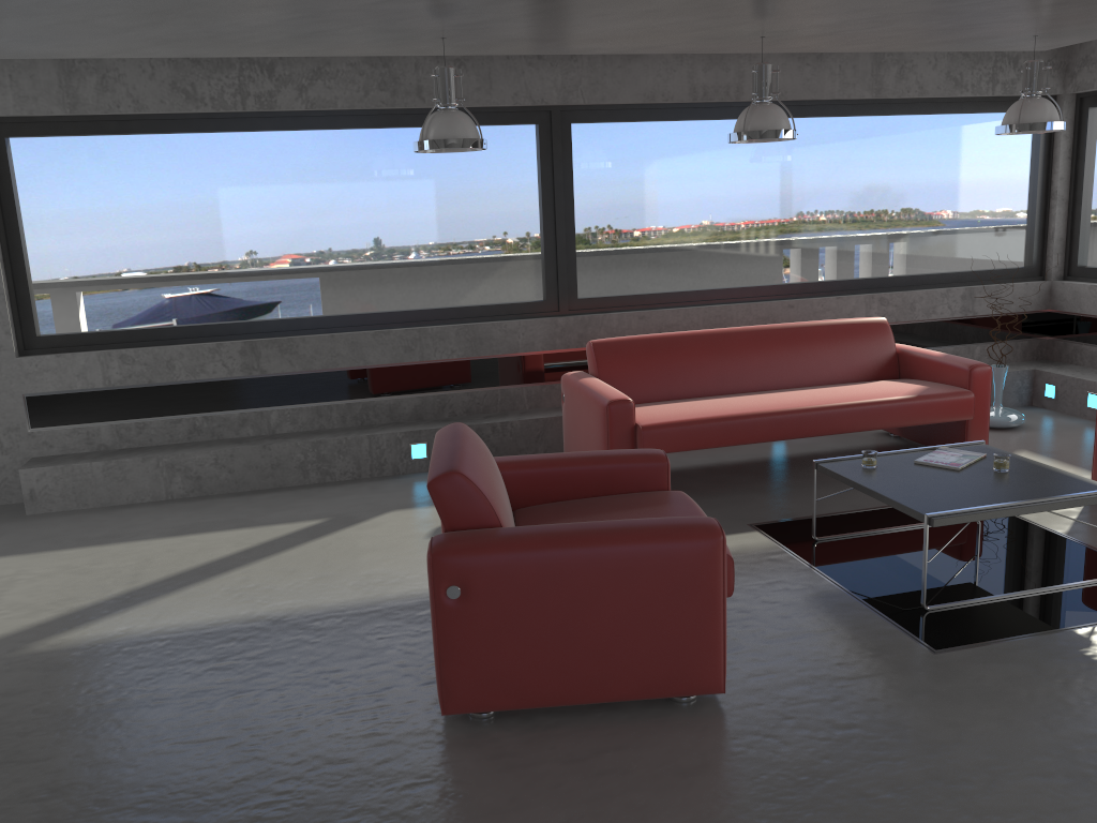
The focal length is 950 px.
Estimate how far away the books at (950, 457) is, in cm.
482.8
